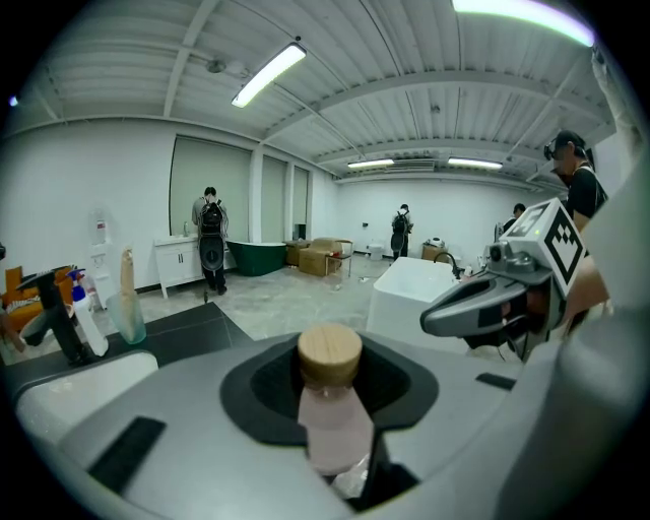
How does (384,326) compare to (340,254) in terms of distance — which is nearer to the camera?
(384,326)

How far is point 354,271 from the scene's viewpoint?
3138 mm

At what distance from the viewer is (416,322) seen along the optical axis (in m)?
0.861

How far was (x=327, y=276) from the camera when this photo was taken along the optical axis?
9.036 feet

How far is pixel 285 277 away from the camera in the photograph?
261.7 cm

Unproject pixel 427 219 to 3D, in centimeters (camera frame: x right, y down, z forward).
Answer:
(269.8, -105.3, 356.6)

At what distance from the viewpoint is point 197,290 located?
1787 millimetres

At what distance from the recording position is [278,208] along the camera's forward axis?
138.28 inches

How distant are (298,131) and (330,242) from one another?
2.303m

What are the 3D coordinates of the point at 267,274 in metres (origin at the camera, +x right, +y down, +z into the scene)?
(-1.080, 0.288, 2.730)

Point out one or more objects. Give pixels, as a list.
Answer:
- bottle [332, 421]

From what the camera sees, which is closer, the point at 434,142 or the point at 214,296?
the point at 214,296

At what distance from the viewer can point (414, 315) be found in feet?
2.832

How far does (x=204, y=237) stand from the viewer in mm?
1565

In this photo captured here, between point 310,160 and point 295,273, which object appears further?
point 310,160

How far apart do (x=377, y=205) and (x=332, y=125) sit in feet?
8.998

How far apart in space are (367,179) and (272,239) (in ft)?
10.375

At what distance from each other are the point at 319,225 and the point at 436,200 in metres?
3.331
